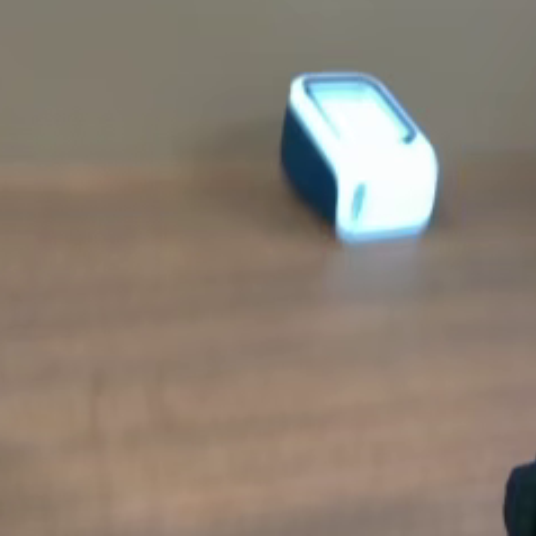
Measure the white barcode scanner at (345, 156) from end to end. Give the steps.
Physical size ≈ 11.9 cm
Endpoints: (282, 156), (435, 156)
Apparent size = 435 - 282 = 153 px
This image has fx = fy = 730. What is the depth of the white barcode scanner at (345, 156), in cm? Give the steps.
Distance = focal length · physical size / apparent size = 730 · 11.9 / 153 = 56.8 cm
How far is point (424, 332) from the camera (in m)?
0.453
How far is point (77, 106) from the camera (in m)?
0.613
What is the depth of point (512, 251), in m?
0.559
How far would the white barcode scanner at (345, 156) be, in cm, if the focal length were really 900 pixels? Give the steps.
Distance = focal length · physical size / apparent size = 900 · 11.9 / 153 = 70.0 cm
